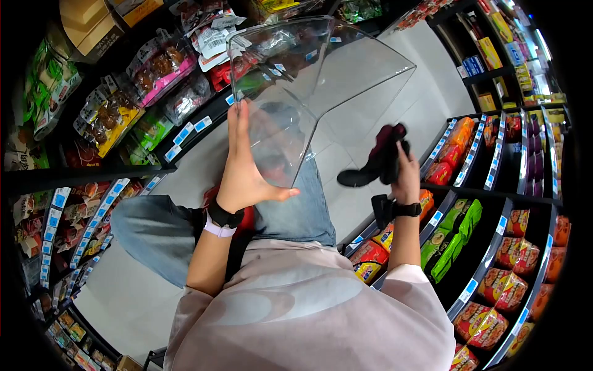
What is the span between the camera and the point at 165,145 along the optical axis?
0.71 meters

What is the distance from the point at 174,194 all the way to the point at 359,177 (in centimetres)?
85.7

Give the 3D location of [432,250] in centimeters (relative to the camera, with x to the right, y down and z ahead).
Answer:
(58.2, 29.8, 54.3)

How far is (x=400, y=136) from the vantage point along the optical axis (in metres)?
0.31

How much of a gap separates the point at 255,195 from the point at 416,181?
0.29 meters

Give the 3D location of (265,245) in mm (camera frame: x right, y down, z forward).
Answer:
(-43, 143, 366)

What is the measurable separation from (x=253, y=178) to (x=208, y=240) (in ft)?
0.42

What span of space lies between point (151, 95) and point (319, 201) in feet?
1.66

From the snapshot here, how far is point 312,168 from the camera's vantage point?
44.5 cm

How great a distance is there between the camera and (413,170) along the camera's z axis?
299 millimetres

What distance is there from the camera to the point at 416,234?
298mm

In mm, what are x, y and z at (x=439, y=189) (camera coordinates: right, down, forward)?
(861, 79, 804)

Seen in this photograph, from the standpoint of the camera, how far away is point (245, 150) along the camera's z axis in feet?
0.83

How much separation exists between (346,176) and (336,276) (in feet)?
0.76

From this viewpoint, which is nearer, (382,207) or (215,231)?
(215,231)

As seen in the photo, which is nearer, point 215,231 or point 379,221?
point 215,231

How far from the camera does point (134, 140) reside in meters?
0.58

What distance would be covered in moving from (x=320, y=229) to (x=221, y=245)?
229 millimetres

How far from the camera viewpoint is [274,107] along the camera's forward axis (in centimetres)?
44.1

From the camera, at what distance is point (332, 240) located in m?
0.44
